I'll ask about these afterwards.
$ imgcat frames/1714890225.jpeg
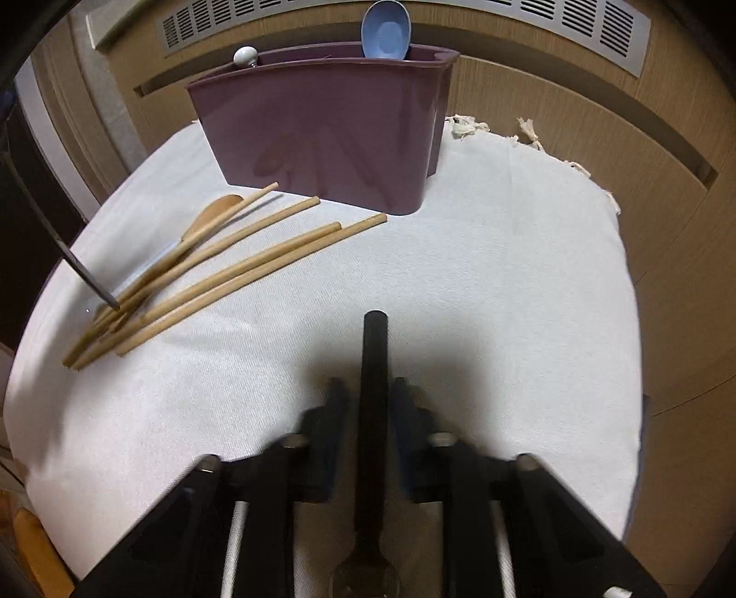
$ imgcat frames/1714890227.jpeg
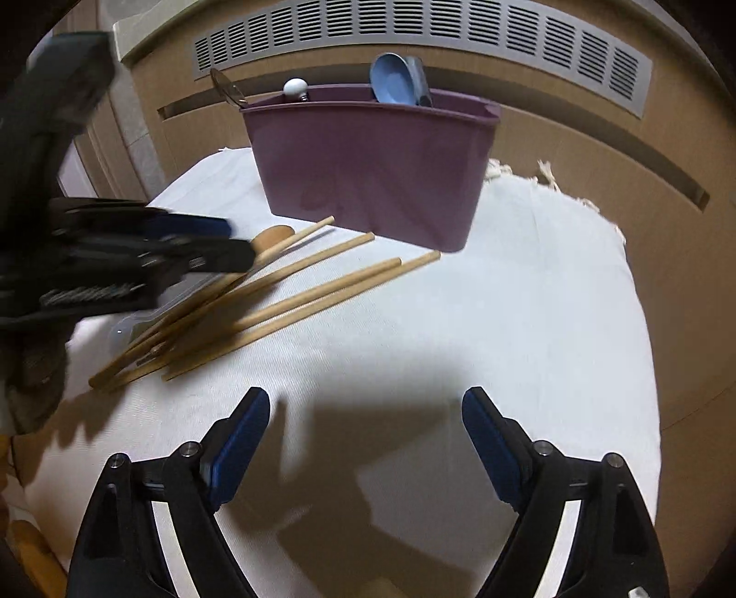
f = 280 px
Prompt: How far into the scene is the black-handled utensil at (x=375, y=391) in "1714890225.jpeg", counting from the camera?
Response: Depth: 0.12 m.

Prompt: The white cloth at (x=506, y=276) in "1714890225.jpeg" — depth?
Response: Somewhere near 0.16 m.

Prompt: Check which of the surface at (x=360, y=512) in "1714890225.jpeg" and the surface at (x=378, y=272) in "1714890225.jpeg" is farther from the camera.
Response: The surface at (x=378, y=272) in "1714890225.jpeg", by depth.

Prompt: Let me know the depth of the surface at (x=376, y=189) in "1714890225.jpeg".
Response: 0.17 m, roughly.

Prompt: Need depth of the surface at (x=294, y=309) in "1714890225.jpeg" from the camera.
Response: 0.15 m or so.

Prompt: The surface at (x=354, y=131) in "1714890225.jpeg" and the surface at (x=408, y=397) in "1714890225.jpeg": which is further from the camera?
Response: The surface at (x=354, y=131) in "1714890225.jpeg" is more distant.

